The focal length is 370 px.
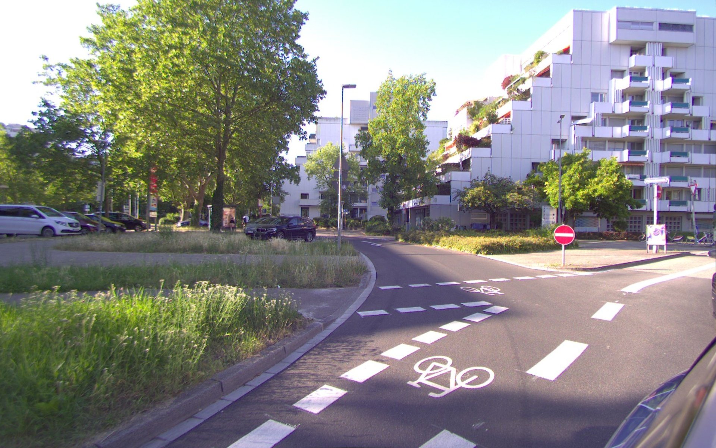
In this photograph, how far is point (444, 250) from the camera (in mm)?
16592

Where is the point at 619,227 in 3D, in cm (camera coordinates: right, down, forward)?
(2628, 74, 3654)

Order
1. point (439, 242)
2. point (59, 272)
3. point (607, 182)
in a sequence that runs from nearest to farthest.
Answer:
1. point (59, 272)
2. point (439, 242)
3. point (607, 182)

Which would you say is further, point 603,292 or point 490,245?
point 490,245

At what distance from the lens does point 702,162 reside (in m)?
44.8

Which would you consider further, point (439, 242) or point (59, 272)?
point (439, 242)

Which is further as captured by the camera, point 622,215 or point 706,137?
point 706,137

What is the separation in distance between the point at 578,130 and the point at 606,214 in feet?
33.2

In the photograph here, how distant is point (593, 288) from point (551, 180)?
33.0 m

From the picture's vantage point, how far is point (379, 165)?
39157 millimetres

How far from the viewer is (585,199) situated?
34150mm

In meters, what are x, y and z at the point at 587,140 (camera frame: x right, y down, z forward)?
(27.94, -9.01, 44.10)

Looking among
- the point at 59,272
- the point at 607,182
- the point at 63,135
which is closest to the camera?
the point at 59,272

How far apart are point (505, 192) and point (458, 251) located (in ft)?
75.9

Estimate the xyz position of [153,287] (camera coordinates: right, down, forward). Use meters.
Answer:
(-3.79, 1.24, 7.04)

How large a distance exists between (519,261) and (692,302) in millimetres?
6011

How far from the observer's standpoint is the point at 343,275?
868 centimetres

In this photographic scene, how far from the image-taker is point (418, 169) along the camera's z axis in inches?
1515

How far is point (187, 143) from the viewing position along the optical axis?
74.5ft

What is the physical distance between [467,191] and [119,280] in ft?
120

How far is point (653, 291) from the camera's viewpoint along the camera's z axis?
752 centimetres

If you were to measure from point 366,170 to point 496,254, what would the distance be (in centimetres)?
2594

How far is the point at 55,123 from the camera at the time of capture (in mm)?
27207
